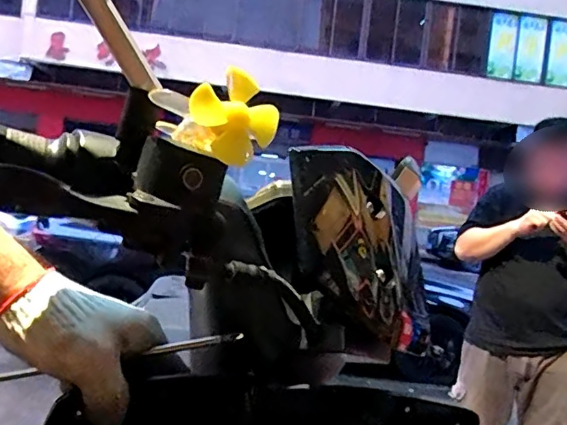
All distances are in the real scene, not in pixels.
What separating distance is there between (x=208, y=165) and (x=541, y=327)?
82.72 inches

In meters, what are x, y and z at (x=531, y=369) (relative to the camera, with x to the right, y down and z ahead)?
(0.951, 0.602, 2.019)

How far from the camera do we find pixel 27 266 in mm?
349

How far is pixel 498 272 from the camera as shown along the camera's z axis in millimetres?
2168

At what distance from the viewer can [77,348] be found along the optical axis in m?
0.334

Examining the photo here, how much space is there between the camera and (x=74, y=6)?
0.305 metres

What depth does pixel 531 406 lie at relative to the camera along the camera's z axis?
2.106m

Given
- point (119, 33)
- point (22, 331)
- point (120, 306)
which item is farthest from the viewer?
point (120, 306)

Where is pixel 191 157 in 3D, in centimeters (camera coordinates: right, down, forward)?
(-5.3, -3.2, 30.5)

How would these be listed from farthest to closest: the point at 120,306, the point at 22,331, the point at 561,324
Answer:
1. the point at 561,324
2. the point at 120,306
3. the point at 22,331

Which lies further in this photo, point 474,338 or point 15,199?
point 474,338

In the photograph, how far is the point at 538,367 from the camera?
6.582ft

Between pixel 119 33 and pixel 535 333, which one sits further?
pixel 535 333

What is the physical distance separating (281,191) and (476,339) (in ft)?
6.464

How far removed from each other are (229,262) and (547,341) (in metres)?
2.038

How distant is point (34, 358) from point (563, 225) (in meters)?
2.015

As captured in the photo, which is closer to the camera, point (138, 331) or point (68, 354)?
point (68, 354)

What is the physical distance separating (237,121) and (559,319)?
210.3 centimetres

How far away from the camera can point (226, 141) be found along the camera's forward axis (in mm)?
298

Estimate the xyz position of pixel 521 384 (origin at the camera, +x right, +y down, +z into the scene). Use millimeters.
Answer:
(946, 683, 2091)

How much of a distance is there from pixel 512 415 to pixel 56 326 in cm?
230.5

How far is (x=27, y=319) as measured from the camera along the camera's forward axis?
33.6cm

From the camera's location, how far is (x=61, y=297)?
0.350 meters
